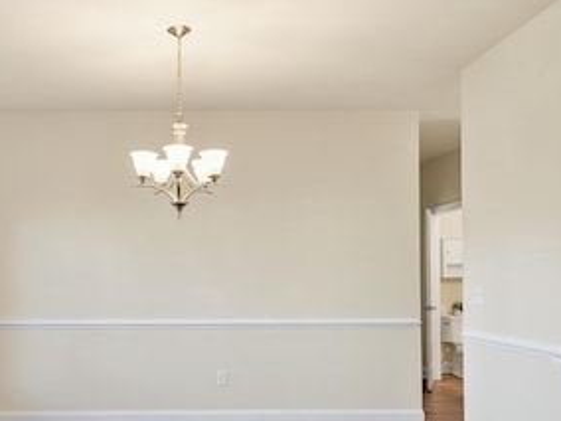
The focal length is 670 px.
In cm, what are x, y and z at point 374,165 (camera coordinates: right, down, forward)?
(75, -36, 586)

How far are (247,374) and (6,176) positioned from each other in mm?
2618

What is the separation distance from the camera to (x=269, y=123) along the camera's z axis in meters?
5.77

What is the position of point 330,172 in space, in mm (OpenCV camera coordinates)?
(391, -300, 5803)

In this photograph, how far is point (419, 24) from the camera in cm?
395

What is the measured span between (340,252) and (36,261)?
2.56 metres

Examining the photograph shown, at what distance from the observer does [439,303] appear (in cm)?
901

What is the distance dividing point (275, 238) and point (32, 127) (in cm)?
225

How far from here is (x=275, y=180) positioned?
5719 mm

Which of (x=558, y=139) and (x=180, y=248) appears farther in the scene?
(x=180, y=248)

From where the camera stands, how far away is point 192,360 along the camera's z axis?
5491mm

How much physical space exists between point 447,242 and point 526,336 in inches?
212

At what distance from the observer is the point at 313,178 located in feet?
18.9

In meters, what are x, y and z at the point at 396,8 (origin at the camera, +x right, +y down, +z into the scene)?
(0.57, -1.02, 3.69)

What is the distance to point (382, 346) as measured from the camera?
5.74 m

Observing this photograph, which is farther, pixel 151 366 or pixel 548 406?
pixel 151 366

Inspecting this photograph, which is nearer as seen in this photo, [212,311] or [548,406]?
[548,406]

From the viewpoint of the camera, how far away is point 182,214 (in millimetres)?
5589

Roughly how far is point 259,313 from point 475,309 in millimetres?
1753

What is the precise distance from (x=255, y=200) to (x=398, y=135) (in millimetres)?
1309

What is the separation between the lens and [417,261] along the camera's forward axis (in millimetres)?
5849

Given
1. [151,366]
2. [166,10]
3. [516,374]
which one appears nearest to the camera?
[166,10]

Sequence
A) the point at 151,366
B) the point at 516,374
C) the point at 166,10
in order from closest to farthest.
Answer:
the point at 166,10 < the point at 516,374 < the point at 151,366
